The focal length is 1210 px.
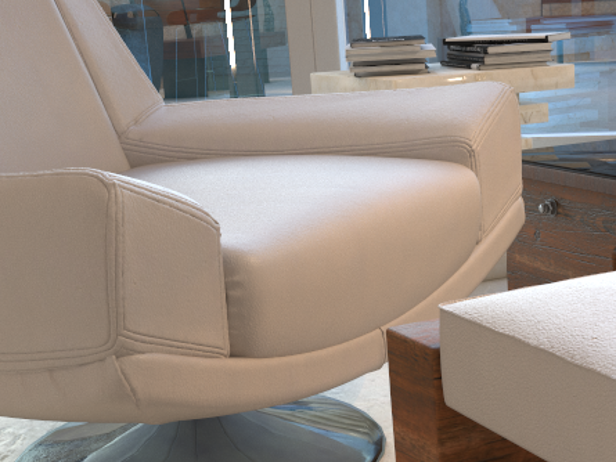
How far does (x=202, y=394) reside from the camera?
135cm

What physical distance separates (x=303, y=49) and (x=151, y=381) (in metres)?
2.92

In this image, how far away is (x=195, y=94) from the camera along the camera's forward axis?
170 inches

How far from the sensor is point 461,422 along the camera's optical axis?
3.77 ft

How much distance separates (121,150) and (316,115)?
13.5 inches

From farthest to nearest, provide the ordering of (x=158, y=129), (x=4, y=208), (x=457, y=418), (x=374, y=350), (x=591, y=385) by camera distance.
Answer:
(x=158, y=129)
(x=374, y=350)
(x=4, y=208)
(x=457, y=418)
(x=591, y=385)

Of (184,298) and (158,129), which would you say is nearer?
(184,298)

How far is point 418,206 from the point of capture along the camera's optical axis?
1712 millimetres

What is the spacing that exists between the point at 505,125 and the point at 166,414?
2.84 feet

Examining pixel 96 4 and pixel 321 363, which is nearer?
pixel 321 363

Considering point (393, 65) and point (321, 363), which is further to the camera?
point (393, 65)

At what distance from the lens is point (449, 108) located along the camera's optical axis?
1955 mm

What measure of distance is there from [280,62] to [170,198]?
2.93 metres

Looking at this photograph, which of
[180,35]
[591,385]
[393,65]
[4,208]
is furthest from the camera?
[180,35]

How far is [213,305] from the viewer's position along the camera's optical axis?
1373 millimetres

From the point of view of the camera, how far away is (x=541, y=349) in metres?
0.95

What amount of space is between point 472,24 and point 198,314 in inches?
110

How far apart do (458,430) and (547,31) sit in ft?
9.65

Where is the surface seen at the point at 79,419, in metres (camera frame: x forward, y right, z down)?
(1.34, -0.25, 0.21)

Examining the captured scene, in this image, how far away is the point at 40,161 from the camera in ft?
6.66

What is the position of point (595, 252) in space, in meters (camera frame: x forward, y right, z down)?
(2.33, 0.56, 0.04)

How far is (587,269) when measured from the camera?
2369 millimetres

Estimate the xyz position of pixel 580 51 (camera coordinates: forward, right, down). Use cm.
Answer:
(388, 87, -57)
